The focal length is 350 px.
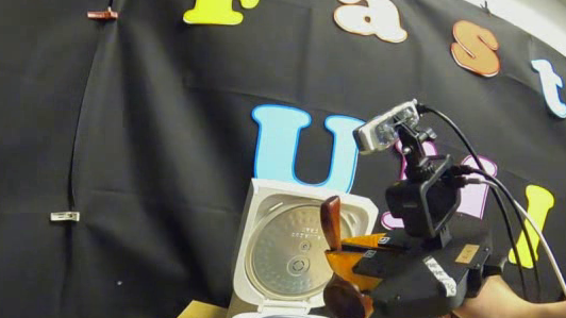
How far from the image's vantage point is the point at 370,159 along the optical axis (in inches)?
38.41

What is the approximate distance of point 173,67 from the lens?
98.0 centimetres

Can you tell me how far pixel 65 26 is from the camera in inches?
30.01

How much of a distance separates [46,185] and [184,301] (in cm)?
57.4

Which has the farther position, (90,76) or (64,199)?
(90,76)

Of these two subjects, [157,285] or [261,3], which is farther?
[261,3]

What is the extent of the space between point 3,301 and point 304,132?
0.957m

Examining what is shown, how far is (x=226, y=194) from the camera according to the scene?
951 millimetres

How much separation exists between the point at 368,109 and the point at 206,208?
1.915ft

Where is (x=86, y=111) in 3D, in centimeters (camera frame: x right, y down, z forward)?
(-55.4, -19.1, 88.3)

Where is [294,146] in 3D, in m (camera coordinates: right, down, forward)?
(0.033, -0.042, 0.974)

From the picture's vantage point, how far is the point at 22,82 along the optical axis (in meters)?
0.631

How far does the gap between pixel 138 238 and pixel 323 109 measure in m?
0.701

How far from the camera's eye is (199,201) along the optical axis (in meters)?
0.933

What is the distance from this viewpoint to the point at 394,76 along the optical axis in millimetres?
1003

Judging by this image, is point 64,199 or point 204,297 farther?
point 204,297

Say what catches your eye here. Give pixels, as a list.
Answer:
- wooden spoon (343, 305)

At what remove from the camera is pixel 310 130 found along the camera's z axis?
981 millimetres
